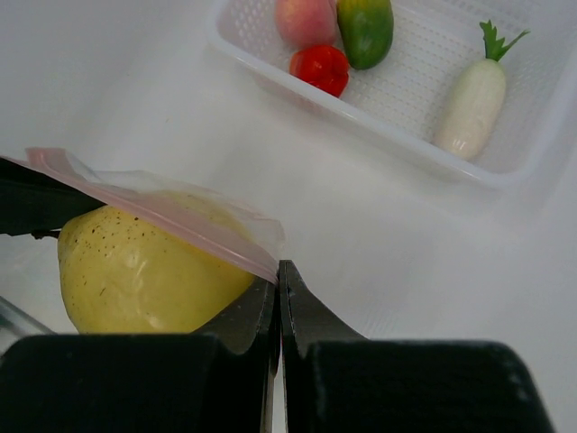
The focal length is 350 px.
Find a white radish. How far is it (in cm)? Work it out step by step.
Position in the image: (478, 94)
Edge pixels: (457, 80), (504, 98)
Apparent span = sqrt((504 - 457)**2 + (98 - 80)**2) = 50 px
Actual span ~ 5.3 cm
Distance from the camera = focal length * actual span / apparent span = 350 * 5.3 / 50 = 37.1 cm
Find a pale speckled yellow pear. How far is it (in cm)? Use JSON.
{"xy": [132, 279], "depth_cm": 11.8}
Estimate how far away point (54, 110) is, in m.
0.445
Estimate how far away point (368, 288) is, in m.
0.390
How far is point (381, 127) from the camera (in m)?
0.319
